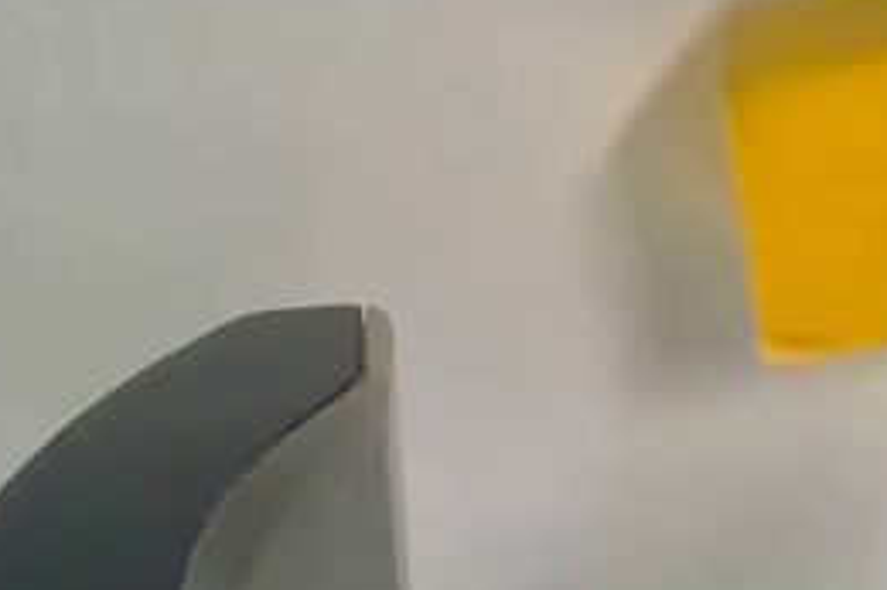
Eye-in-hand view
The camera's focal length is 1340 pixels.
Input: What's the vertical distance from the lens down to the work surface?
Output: Approx. 20.5 cm.
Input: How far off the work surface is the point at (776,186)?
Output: Approx. 4.0 cm.
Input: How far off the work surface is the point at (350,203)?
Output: Approx. 0.0 cm.
